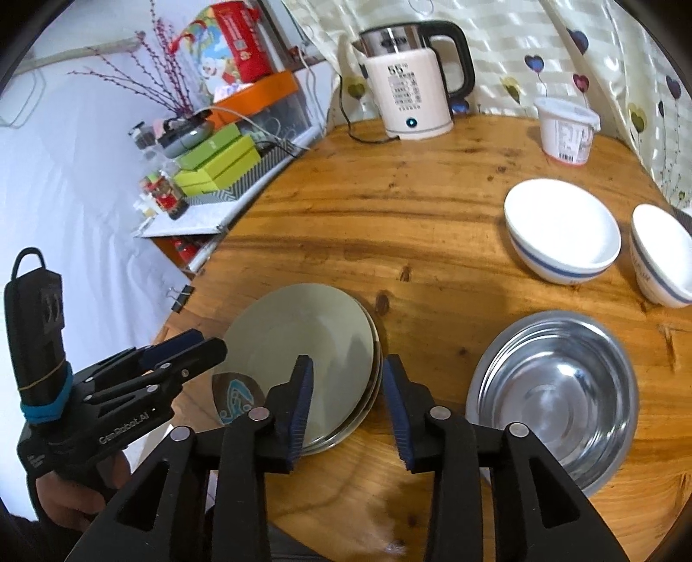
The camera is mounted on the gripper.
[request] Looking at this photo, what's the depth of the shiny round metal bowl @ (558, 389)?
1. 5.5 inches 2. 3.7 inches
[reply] 1.
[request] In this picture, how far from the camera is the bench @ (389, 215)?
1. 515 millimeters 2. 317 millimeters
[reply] 2.
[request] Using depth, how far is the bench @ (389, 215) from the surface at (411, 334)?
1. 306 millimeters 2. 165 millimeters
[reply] 2.
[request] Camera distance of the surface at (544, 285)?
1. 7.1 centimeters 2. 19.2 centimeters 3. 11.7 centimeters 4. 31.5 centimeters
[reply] 2.
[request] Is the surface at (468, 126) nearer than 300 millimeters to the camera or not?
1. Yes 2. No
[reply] 2.
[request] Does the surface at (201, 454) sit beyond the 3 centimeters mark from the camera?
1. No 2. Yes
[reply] 2.
